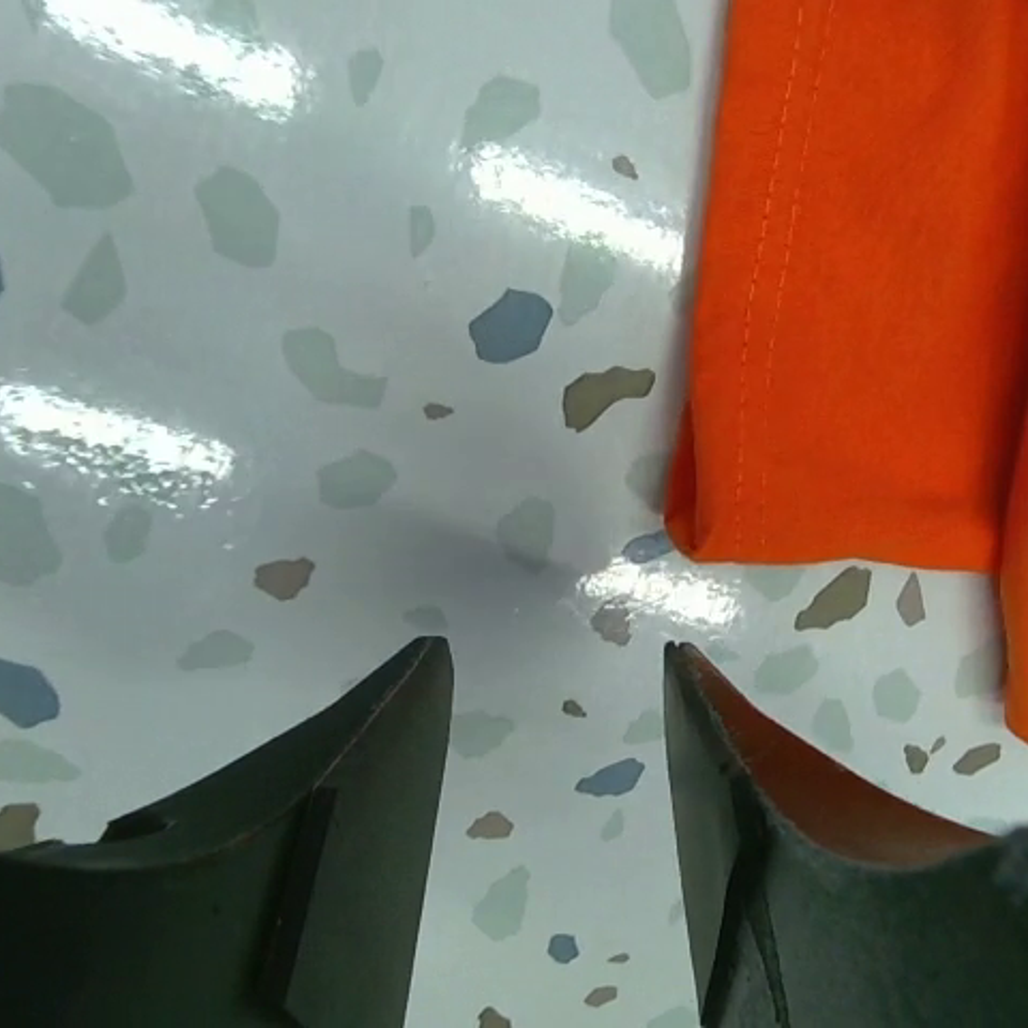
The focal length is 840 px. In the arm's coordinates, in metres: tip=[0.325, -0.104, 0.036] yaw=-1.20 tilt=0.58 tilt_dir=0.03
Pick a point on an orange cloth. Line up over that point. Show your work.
Orange cloth: pixel (988, 213)
Spot straight below the gripper: (532, 603)
Gap right in the image ≈ 0.090 m
Gap up in the image ≈ 0.078 m
Image right, in the arm's axes = (cos(yaw), sin(yaw)) = (cos(-1.20), sin(-1.20)) = (0.362, -0.932)
Image up, in the arm's axes = (-sin(yaw), cos(yaw)) = (0.932, 0.362)
Move = gap right * image right + gap up * image up = 0.090 * (0.362, -0.932) + 0.078 * (0.932, 0.362) = (0.105, -0.056) m
Target = tip + move = (0.325, -0.104) + (0.105, -0.056) = (0.430, -0.160) m
Length of the move = sqrt(0.105^2 + (-0.056)^2) = 0.119 m
Already lined up (within 0.02 m)? 0.119 >= 0.02, so no
